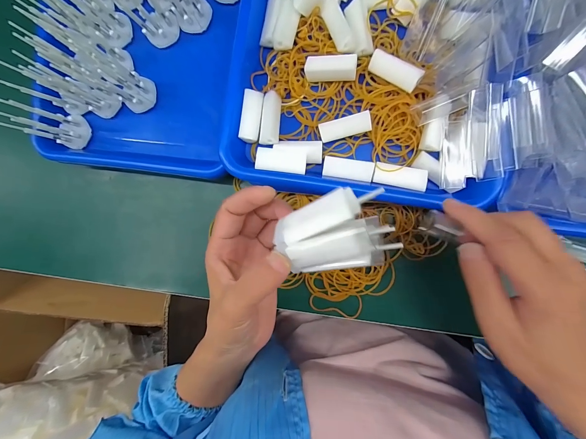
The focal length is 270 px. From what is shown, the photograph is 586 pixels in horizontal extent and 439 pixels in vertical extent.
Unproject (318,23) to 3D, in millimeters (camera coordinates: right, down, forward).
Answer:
(24, -188, 258)

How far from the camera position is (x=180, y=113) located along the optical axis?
32.7 centimetres

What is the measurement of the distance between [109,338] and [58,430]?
9.66 inches

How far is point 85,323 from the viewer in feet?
1.885

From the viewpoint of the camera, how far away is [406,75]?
23.0 centimetres

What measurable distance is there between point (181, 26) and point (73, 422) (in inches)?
20.43

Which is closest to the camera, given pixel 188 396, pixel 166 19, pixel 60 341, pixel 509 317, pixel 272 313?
pixel 509 317

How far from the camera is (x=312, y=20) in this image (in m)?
0.257

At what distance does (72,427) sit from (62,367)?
210mm

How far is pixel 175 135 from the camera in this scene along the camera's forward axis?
32.6 centimetres

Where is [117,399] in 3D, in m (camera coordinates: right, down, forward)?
(-0.267, 0.273, 0.408)

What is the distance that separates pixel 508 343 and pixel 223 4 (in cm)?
40.2

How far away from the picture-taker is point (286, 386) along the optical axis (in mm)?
218

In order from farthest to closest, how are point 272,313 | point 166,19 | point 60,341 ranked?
point 60,341, point 166,19, point 272,313

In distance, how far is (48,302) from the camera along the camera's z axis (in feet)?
1.468

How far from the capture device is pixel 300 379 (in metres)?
0.226

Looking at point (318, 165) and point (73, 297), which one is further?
point (73, 297)

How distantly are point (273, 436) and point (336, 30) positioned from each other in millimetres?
321

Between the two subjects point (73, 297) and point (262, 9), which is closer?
point (262, 9)

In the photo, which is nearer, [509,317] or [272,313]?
[509,317]

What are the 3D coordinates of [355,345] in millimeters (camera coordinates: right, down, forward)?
(69, 139, 296)

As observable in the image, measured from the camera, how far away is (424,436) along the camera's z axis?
0.601 ft

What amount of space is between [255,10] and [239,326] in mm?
280
